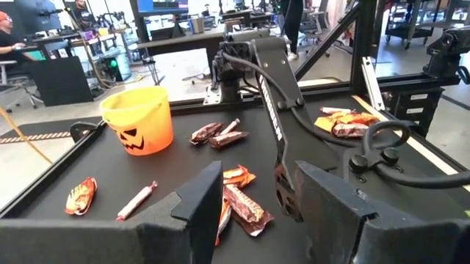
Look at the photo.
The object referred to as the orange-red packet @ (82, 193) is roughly 7 centimetres long.
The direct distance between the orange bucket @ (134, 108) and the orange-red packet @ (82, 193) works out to 17 centimetres.
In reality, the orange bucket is 12 centimetres wide.
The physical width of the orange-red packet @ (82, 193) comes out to 4 centimetres.
